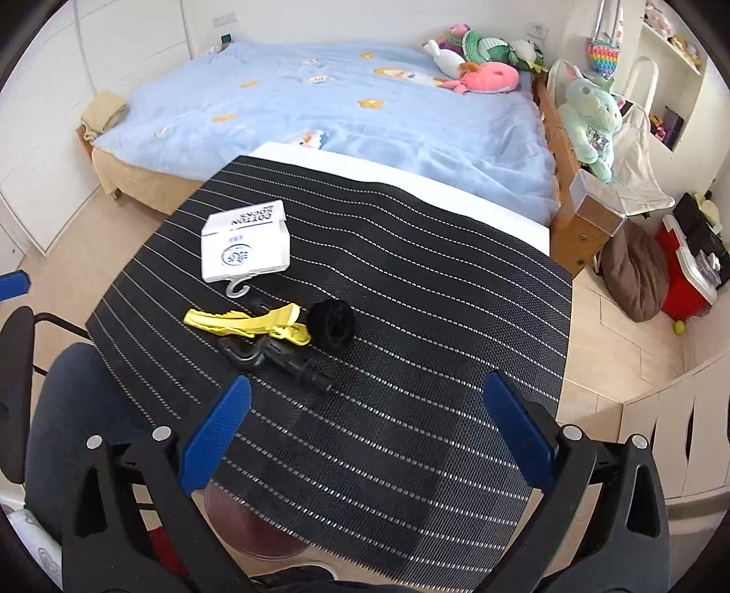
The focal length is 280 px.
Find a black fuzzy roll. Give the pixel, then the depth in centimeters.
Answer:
(332, 325), 17.7 centimeters

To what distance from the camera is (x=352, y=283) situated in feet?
0.714

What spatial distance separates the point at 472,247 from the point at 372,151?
0.259 metres

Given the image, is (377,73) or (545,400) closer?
(545,400)

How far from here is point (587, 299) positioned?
2.580 ft

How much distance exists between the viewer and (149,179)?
0.615 metres

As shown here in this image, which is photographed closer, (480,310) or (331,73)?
(480,310)

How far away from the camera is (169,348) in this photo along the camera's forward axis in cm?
18.6

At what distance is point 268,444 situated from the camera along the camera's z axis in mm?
155

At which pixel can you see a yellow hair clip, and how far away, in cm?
(246, 321), 18.0 cm

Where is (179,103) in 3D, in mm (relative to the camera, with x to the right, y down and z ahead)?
(-718, -743, 712)

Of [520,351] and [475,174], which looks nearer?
[520,351]

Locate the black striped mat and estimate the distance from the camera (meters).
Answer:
(388, 410), 0.169 meters

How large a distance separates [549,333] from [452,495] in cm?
15.1

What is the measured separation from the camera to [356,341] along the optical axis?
194 millimetres

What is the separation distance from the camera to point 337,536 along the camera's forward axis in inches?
4.90

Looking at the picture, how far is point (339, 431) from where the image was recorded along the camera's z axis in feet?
0.529

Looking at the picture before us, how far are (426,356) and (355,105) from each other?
657 mm

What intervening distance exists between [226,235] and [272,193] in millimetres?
109

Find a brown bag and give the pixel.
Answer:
(634, 273)

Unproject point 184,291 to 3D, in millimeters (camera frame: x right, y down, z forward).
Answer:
(-161, -4, 214)
